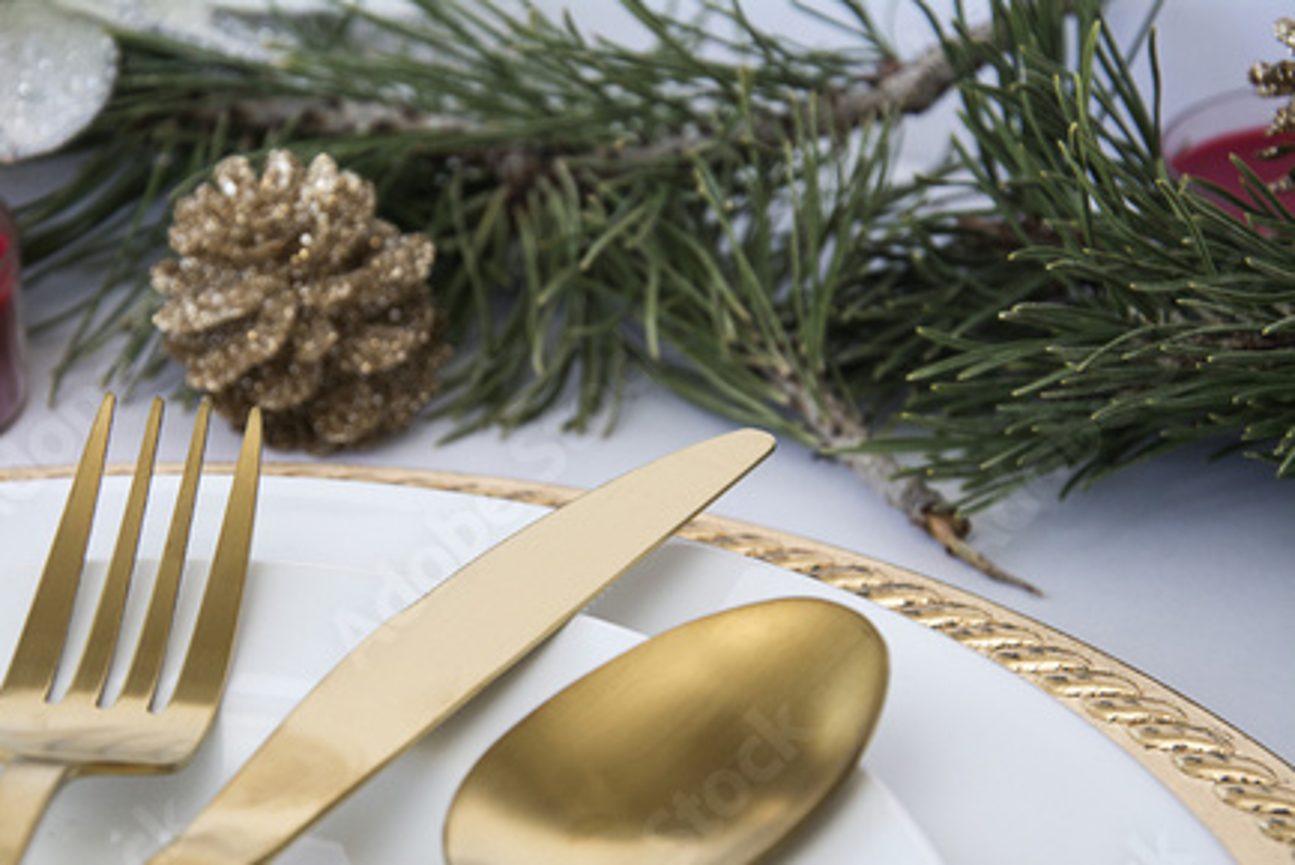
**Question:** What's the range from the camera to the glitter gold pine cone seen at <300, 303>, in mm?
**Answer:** 477

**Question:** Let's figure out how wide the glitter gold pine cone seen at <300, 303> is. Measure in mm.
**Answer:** 50

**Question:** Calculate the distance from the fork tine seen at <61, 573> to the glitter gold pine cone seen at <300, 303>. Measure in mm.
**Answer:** 136

